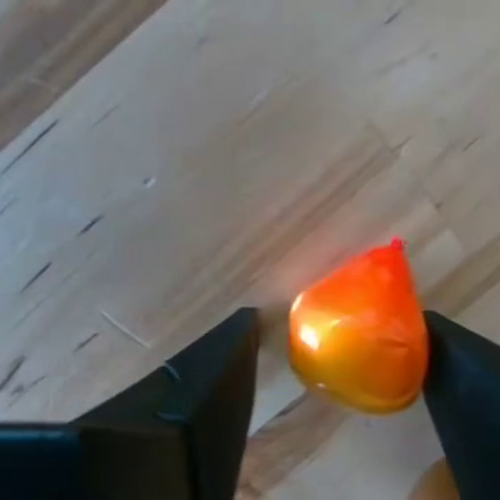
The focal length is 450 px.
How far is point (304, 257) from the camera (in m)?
0.105
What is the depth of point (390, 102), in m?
0.100
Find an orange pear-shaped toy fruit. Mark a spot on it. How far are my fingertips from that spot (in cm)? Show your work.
Where the fingertips would meet: pixel (334, 332), depth: about 11.0 cm
Orange pear-shaped toy fruit: pixel (360, 342), depth: about 8.5 cm
Ahead = object depth - fingertip depth = 8.5 - 11.0 = -2.5 cm
Right of the fingertips: about 0.3 cm
Down from the fingertips: about -0.2 cm
Total distance = sqrt(ahead^2 + right^2 + down^2) = sqrt((-2.5)^2 + 0.3^2 + (-0.2)^2) = 2.5 cm
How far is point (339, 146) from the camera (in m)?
0.101
